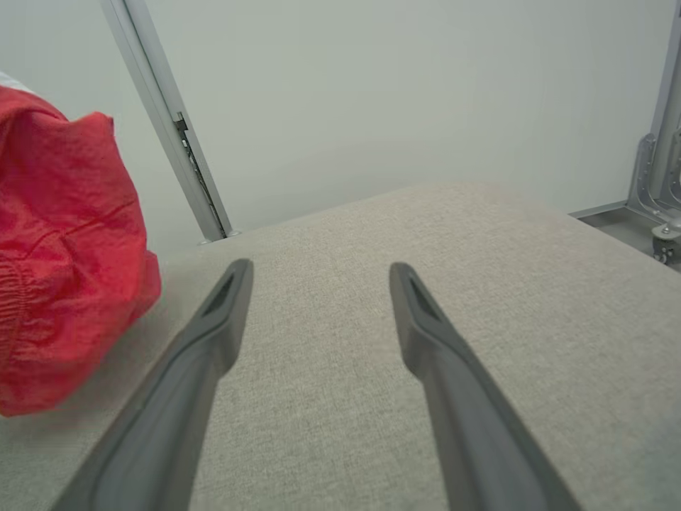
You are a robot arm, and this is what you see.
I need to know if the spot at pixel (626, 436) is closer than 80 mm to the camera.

nope

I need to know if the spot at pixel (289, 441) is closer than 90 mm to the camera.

nope

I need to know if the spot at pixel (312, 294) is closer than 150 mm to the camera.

nope

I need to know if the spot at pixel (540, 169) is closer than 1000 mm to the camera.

yep

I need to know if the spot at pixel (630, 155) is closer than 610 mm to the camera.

nope

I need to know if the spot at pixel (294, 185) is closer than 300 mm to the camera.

nope

